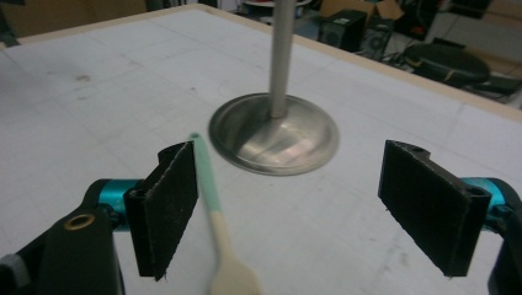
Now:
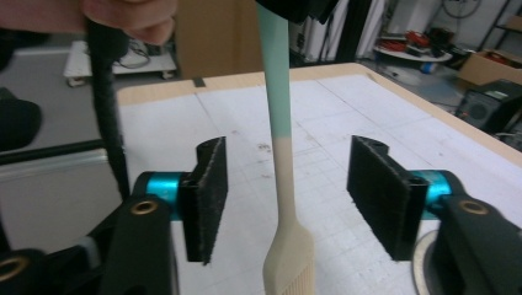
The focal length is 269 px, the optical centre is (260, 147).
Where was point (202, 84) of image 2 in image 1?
[16, 43]
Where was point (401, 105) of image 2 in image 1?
[228, 25]
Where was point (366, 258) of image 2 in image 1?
[171, 129]
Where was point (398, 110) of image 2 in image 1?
[223, 29]
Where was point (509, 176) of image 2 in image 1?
[302, 56]
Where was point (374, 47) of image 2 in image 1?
[243, 1]
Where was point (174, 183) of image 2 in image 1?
on the gripper
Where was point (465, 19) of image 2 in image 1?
out of view
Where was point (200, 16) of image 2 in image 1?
out of view
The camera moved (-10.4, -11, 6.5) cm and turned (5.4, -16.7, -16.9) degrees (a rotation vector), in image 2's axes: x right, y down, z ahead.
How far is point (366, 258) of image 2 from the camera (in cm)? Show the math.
Same point in image 1: (171, 129)
Lens distortion: small
Without the rotation = (171, 129) rotated by (-5.4, 16.7, 16.9) degrees = (257, 142)
Disparity in y = 142 - 258 = -116 px
Pixels from centre = 142 - 147 = -5 px
Depth = (focal length × move down - pixels from centre × move ahead) / disparity = (269 × (-11) - (-5) × 6.5) / (-116) = (-2959 - (-32.5)) / (-116) = -2926.5 / (-116) = 25.2 cm
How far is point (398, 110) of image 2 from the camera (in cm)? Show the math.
Same point in image 1: (223, 29)
Lens distortion: small
Without the rotation = (223, 29) rotated by (-5.4, 16.7, 16.9) degrees = (333, 62)
Disparity in x = 333 - 398 = -65 px
Pixels from centre = 333 - 260 = 73 px
Depth = (focal length × move right - pixels from centre × move ahead) / disparity = (269 × (-10.4) - 73 × 6.5) / (-65) = (-2797.6 - 474.5) / (-65) = -3272.1 / (-65) = 50.3 cm
